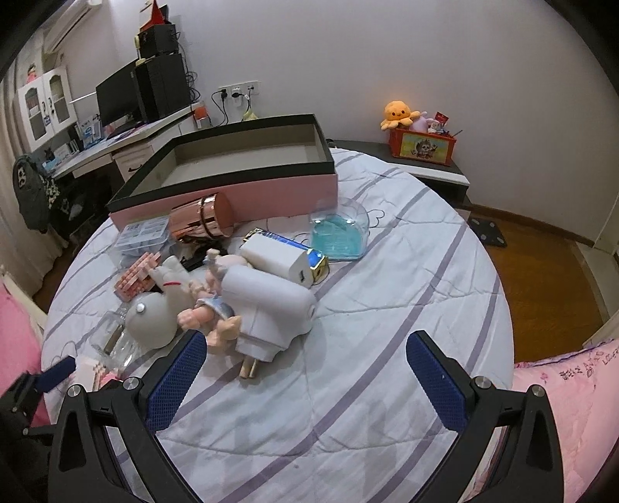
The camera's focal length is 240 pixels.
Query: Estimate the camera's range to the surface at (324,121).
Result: Approximately 116.4 cm.
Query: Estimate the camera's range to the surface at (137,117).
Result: Approximately 106.3 cm.
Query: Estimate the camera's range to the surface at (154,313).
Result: Approximately 14.0 cm.
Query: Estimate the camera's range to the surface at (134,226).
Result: Approximately 22.0 cm.
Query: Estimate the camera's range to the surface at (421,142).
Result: Approximately 96.1 cm.
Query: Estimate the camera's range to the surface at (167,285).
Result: Approximately 14.9 cm.
